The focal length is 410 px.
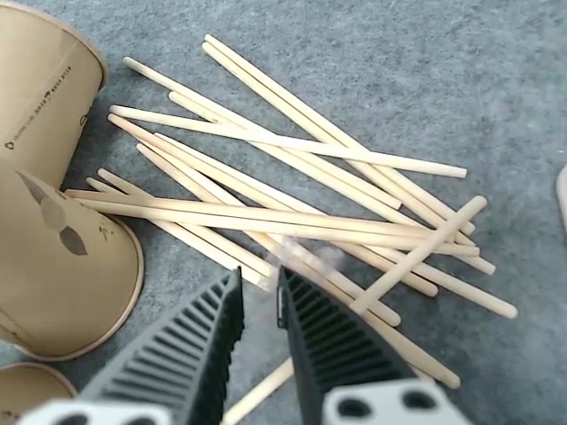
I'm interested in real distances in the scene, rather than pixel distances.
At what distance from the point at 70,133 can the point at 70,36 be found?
53 millimetres

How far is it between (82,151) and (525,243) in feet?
0.757

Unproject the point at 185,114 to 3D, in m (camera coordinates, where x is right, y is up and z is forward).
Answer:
(-0.056, 0.056, 0.232)

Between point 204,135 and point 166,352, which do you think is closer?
point 166,352

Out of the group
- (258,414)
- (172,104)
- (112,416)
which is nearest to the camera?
(112,416)

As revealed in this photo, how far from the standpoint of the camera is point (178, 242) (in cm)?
19.8

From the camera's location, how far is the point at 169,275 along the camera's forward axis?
0.632 feet

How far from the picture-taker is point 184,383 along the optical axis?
8.3cm

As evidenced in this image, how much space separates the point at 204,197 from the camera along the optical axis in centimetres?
20.5

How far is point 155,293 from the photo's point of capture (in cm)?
19.1

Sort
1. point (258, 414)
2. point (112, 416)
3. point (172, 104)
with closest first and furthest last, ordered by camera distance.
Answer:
1. point (112, 416)
2. point (258, 414)
3. point (172, 104)

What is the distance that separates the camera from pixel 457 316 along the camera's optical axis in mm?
169

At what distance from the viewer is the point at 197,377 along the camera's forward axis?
8.4 centimetres

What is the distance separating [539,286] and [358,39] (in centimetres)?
15.6

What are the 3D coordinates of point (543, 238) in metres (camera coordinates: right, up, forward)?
(0.112, -0.011, 0.178)

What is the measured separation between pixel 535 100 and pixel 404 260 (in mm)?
110

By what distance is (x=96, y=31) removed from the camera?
26.3cm

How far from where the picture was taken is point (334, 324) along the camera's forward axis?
0.330ft

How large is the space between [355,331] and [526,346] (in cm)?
10.6

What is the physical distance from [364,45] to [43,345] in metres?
0.216

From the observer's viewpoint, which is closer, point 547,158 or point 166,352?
point 166,352

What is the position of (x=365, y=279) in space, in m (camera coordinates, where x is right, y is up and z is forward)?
(0.036, -0.029, 0.179)
